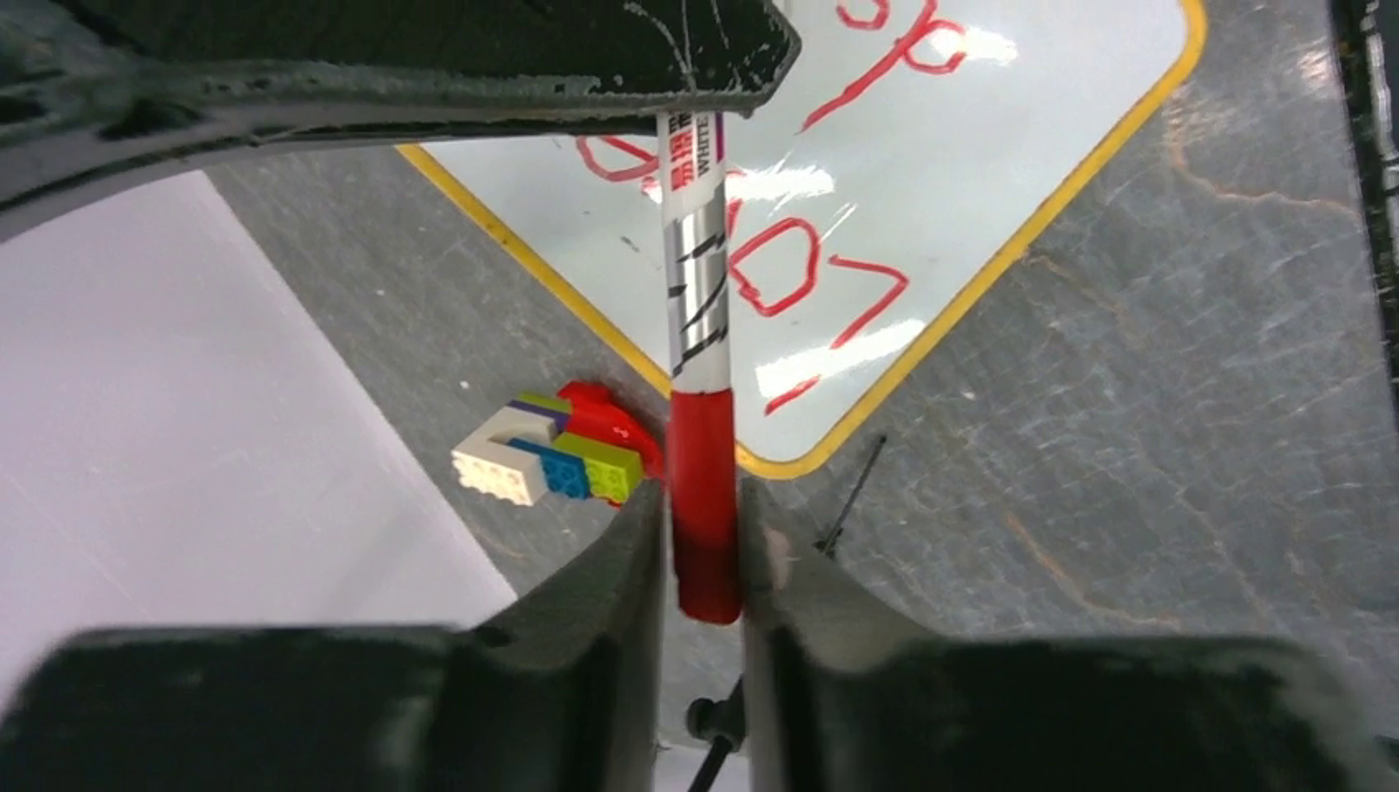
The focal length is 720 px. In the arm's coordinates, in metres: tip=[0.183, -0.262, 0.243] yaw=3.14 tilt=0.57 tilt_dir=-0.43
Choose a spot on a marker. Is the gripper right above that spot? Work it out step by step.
Marker: pixel (701, 466)
Going straight down, the gripper lands at: (888, 261)
Gap right in the picture ≈ 0.012 m (measured parallel to the ground, though from here the point appears left of the landing spot)
Gap up in the picture ≈ 0.026 m (measured parallel to the ground, though from here the point appears below the landing spot)
Picture right, in the arm's axes = (cos(yaw), sin(yaw)) = (cos(3.14), sin(3.14)) = (-1.000, 0.002)
Picture up, in the arm's axes = (-sin(yaw), cos(yaw)) = (-0.002, -1.000)
Move = gap right × picture right + gap up × picture up = 0.012 × (-1.000, 0.002) + 0.026 × (-0.002, -1.000) = (-0.012, -0.026) m
Goal = tip + move = (0.183, -0.262) + (-0.012, -0.026) = (0.171, -0.288) m
Length of the move = √((-0.012)² + (-0.026)²) = 0.029 m
Lined up (within 0.02 m)? 0.029 ≥ 0.02, so no
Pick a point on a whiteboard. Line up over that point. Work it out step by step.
Whiteboard: pixel (954, 108)
Going straight down, the gripper lands at: (888, 261)
Gap right in the picture ≈ 0.005 m
Gap up in the picture ≈ 0.040 m
Picture right, in the arm's axes = (cos(yaw), sin(yaw)) = (cos(3.14), sin(3.14)) = (-1.000, 0.002)
Picture up, in the arm's axes = (-sin(yaw), cos(yaw)) = (-0.002, -1.000)
Move = gap right × picture right + gap up × picture up = 0.005 × (-1.000, 0.002) + 0.040 × (-0.002, -1.000) = (-0.005, -0.040) m
Goal = tip + move = (0.183, -0.262) + (-0.005, -0.040) = (0.178, -0.302) m
Length of the move = √((-0.005)² + (-0.040)²) = 0.040 m
Lined up to begin with (within 0.02 m)? 0.040 ≥ 0.02, so no
